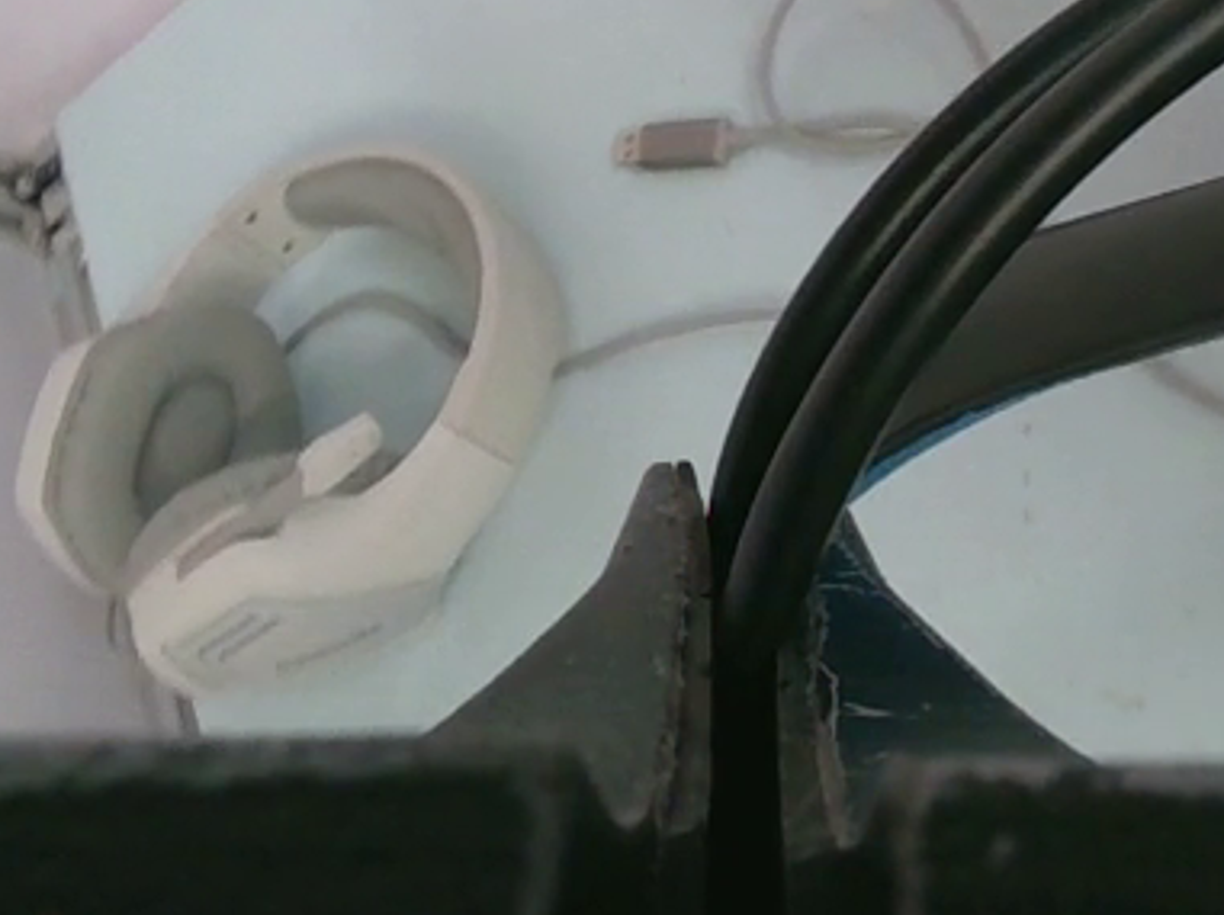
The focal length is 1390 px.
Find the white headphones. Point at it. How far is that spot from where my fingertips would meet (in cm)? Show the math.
Where the fingertips would meet: at (752, 495), depth: about 14.9 cm
White headphones: at (277, 553), depth: about 44.7 cm
Ahead = object depth - fingertip depth = 44.7 - 14.9 = 29.8 cm
Right of the fingertips: about -15.9 cm
Down from the fingertips: about 5.5 cm
Distance = sqrt(ahead^2 + right^2 + down^2) = sqrt(29.8^2 + (-15.9)^2 + 5.5^2) = 34.2 cm
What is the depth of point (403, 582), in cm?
47.0
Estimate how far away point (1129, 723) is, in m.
0.399
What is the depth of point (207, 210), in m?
0.631
